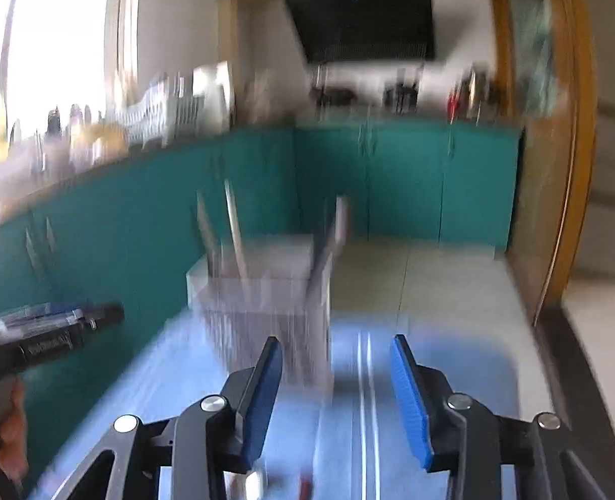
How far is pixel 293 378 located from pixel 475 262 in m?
1.591

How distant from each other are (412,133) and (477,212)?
58.3 cm

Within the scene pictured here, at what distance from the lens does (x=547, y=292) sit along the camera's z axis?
39.50 inches

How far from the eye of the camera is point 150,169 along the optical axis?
83.0cm

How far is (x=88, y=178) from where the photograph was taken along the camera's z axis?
626mm

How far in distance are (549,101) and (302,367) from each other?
1.422 m

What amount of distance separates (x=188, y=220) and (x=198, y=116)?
44.0 centimetres

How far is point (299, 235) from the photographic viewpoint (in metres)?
1.983

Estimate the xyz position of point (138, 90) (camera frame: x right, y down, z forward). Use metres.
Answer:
(-0.878, -0.810, 1.258)

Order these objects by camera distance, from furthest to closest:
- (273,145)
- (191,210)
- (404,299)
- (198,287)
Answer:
1. (273,145)
2. (404,299)
3. (191,210)
4. (198,287)

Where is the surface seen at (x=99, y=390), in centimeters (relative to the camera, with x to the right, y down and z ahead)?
(-58.6, 37.0, 65.0)

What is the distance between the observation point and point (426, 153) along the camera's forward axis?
1.539 m

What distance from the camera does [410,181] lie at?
1640 mm

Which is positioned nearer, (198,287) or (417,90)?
(198,287)

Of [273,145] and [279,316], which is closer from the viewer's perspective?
[279,316]

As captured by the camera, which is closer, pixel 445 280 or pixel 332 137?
pixel 445 280

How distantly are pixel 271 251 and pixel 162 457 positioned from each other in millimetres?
310

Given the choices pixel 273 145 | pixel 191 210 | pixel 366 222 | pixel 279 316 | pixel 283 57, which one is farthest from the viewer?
pixel 283 57

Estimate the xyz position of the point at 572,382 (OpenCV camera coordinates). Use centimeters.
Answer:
(95.3, 47.5, 73.6)

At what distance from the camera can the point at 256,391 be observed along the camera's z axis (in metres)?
0.085

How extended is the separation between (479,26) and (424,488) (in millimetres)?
2426

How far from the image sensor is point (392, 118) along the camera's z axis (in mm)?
1526

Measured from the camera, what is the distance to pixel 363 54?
5.784 ft
